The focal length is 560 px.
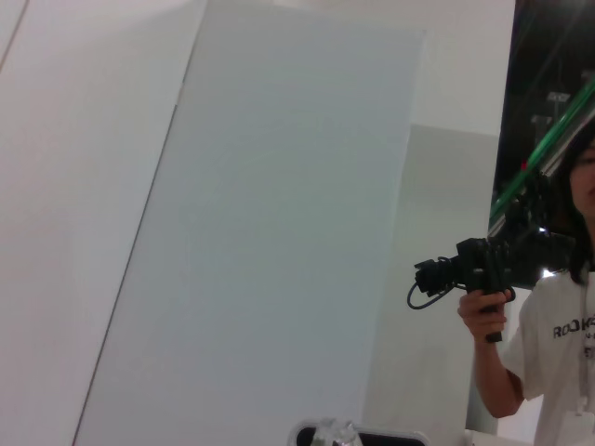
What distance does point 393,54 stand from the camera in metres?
0.967

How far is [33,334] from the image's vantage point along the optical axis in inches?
25.38

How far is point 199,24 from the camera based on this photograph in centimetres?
97.9

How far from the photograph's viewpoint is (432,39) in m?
2.093

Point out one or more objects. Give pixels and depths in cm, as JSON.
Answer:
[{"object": "person", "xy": [548, 308], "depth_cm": 109.1}]

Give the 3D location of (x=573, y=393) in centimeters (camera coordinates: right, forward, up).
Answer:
(49.8, 101.1, -29.7)

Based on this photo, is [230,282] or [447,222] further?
[447,222]

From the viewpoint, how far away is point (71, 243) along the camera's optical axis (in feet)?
2.253

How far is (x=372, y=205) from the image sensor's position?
2.887 ft

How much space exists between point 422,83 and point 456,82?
11.6 centimetres

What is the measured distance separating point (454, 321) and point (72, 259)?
1318 mm

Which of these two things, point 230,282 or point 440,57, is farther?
point 440,57

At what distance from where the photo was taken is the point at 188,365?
801mm

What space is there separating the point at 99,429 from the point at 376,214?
0.501 m

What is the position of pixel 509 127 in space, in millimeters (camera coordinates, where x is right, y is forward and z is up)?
(1908, 5010, 862)

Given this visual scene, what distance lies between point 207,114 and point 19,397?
1.642ft

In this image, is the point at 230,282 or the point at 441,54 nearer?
the point at 230,282

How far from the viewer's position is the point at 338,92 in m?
0.943
